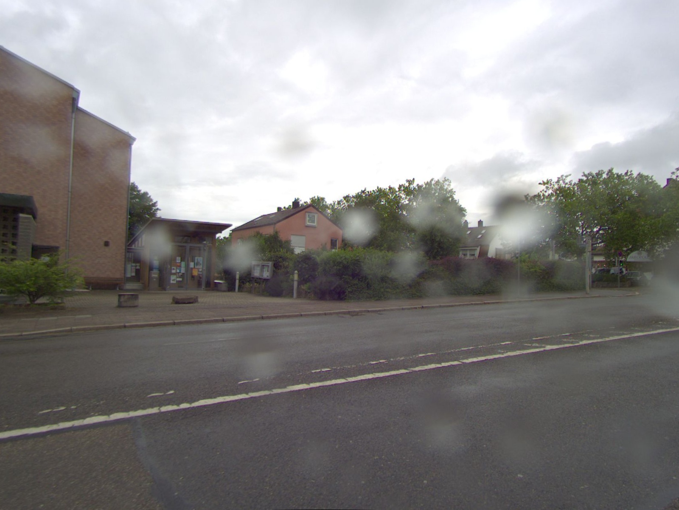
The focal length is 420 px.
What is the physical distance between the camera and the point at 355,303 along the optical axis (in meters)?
15.2

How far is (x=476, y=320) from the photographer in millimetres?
10533

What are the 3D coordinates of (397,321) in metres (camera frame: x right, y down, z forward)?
(1.43, 1.56, 10.32)

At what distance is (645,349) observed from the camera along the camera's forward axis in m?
7.23

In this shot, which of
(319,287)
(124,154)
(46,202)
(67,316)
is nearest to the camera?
(67,316)

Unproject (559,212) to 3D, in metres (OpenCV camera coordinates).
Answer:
(23.30, -4.32, 45.25)

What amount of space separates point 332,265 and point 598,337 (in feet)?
35.6

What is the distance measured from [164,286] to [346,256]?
12.5 metres

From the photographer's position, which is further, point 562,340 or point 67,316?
point 67,316

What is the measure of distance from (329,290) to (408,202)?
45.6m

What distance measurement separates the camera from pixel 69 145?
73.4 ft

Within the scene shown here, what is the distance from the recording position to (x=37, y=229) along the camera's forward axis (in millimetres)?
19504

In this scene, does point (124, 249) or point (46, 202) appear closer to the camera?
point (46, 202)

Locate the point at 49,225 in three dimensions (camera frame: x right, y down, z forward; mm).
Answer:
(-14064, -1379, 19789)

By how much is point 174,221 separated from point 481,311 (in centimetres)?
1788

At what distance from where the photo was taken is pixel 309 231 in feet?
162

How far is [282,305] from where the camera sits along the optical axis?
45.9ft

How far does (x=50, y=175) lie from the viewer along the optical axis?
65.0ft

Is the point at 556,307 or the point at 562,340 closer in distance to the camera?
the point at 562,340

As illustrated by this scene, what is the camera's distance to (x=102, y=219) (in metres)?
23.3

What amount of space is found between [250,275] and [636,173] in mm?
43080

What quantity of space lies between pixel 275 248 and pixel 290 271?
279cm

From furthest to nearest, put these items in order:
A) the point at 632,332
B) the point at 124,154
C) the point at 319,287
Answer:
the point at 124,154, the point at 319,287, the point at 632,332
